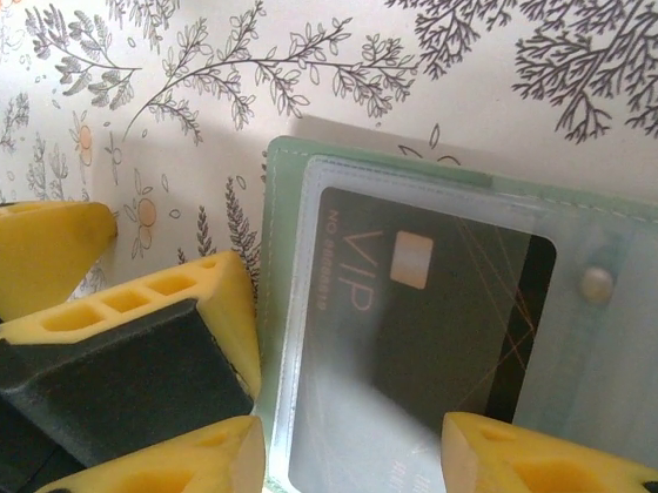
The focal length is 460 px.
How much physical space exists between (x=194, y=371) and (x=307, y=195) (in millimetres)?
48

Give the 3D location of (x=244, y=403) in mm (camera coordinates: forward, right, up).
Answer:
(117, -21, -40)

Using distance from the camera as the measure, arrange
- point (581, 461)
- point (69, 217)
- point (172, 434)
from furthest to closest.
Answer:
point (69, 217), point (172, 434), point (581, 461)

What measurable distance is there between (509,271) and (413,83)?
0.154 feet

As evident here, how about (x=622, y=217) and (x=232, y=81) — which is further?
(x=232, y=81)

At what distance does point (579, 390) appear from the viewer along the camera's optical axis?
0.262 ft

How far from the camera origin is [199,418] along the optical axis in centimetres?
10.7

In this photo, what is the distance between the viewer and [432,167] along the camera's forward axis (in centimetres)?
9.4

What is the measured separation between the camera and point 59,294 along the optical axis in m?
0.189

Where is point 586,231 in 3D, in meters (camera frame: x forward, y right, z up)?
(0.076, 0.044, 0.003)

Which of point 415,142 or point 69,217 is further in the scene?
point 69,217

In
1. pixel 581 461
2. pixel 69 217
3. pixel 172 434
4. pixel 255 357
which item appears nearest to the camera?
pixel 581 461

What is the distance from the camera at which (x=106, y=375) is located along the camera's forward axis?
8.8 centimetres

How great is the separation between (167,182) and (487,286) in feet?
0.410

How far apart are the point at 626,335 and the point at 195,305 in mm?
85

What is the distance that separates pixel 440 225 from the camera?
91 mm

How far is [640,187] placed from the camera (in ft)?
0.249

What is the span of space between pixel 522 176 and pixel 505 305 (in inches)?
1.00

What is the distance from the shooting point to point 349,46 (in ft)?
0.367

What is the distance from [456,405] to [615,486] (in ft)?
0.120

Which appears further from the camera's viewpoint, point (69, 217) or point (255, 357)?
point (69, 217)

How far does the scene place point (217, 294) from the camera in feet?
0.360

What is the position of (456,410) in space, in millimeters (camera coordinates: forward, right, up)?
(94, 27, -34)
